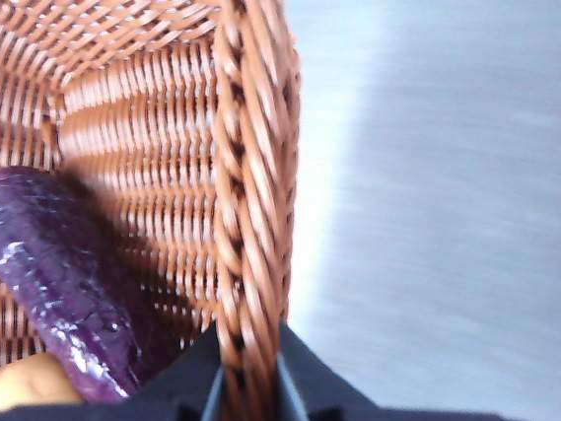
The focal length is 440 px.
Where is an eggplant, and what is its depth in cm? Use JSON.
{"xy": [93, 317], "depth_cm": 15.8}
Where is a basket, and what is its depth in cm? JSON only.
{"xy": [161, 103], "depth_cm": 19.7}
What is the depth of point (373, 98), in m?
0.45
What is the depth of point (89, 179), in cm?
22.1
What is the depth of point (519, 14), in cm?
40.2
